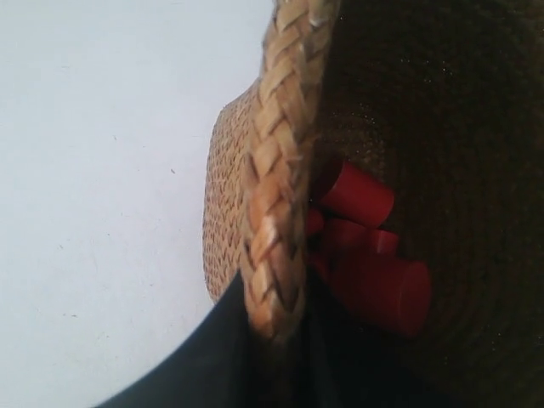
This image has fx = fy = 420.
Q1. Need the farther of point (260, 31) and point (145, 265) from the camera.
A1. Looks like point (260, 31).

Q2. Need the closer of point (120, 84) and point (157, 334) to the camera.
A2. I'd say point (157, 334).

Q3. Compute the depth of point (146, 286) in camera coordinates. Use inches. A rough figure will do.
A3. That's 14 in.

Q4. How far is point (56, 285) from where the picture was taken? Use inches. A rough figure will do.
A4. Depth: 14 in.

